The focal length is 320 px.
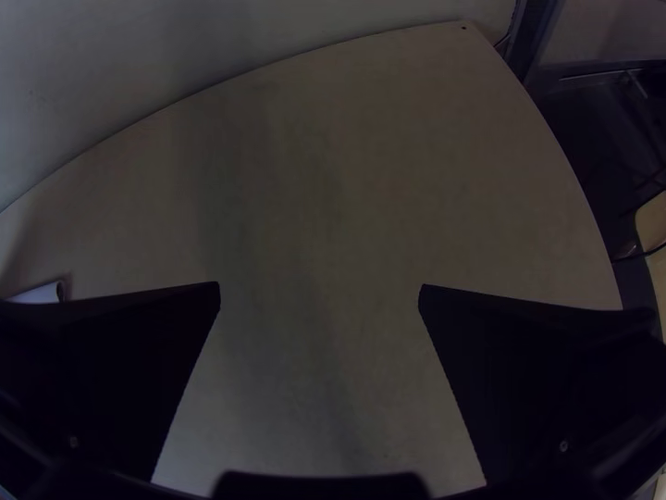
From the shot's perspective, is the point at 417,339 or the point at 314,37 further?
the point at 314,37

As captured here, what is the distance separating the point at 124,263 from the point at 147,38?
0.916 feet

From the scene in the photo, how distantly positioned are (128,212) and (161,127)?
0.413ft

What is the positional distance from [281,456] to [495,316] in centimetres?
27.9

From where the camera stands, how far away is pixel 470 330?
0.077 metres

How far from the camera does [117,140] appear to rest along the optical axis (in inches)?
14.71

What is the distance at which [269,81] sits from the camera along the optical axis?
0.353m

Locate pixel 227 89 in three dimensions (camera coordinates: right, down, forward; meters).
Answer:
(-0.138, -0.207, 0.360)

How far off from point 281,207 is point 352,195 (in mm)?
72

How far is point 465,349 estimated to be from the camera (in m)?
0.079

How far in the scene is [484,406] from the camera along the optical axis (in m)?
0.070

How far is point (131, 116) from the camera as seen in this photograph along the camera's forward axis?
380 millimetres

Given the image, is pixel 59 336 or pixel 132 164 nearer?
pixel 59 336

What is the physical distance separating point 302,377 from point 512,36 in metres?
0.590

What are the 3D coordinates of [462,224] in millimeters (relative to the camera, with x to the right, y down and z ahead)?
(123, -22, 285)

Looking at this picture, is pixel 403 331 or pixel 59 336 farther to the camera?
pixel 403 331

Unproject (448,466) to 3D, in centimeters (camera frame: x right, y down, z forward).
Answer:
(10.9, 20.8, 23.6)

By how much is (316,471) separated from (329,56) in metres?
0.470

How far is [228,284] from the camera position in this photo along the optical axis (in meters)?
0.302

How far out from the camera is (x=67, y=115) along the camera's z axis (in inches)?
12.64

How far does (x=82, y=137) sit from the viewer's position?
14.76 inches
